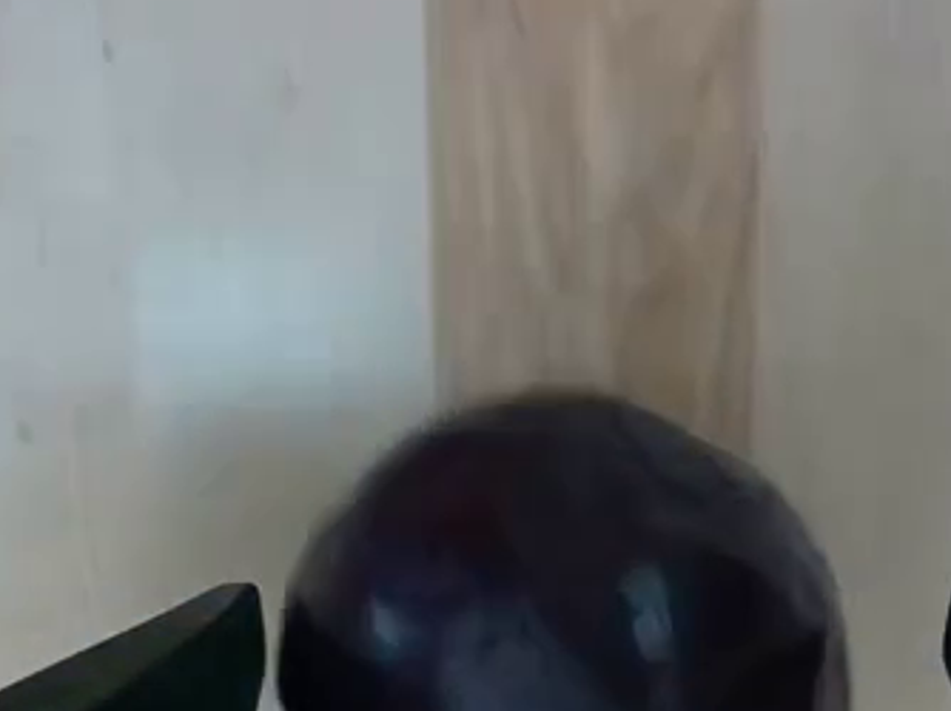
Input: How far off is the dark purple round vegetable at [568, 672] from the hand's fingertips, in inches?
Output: 1.0 in
